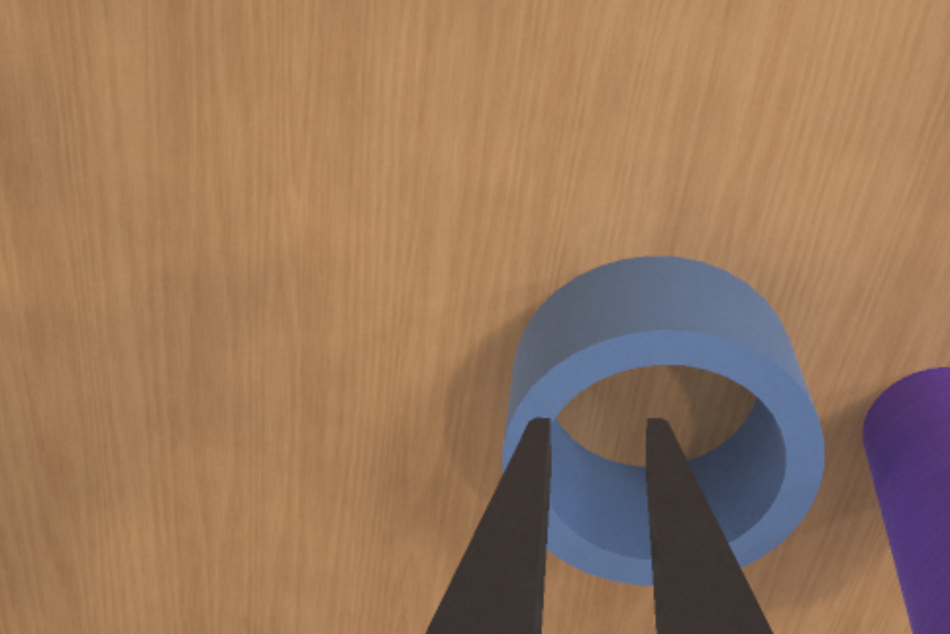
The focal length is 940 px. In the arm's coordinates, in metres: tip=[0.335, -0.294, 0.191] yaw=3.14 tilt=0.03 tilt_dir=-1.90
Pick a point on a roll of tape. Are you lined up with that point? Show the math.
Roll of tape: at (666, 330)
Where the gripper would land: (590, 56)
Error right in the image ≈ 0.021 m
Error up in the image ≈ -0.066 m
Image right, in the arm's axes = (cos(yaw), sin(yaw)) = (cos(3.14), sin(3.14)) = (-1.000, 0.002)
Image up, in the arm's axes = (-sin(yaw), cos(yaw)) = (-0.002, -1.000)
Move = error right × image right + error up × image up = 0.021 × (-1.000, 0.002) + (-0.066) × (-0.002, -1.000) = (-0.021, 0.066) m
Goal = tip + move = (0.335, -0.294) + (-0.021, 0.066) = (0.314, -0.228) m
Distance to move = √((-0.021)² + 0.066²) = 0.069 m
Lined up (within 0.02 m)? 0.069 ≥ 0.02, so no
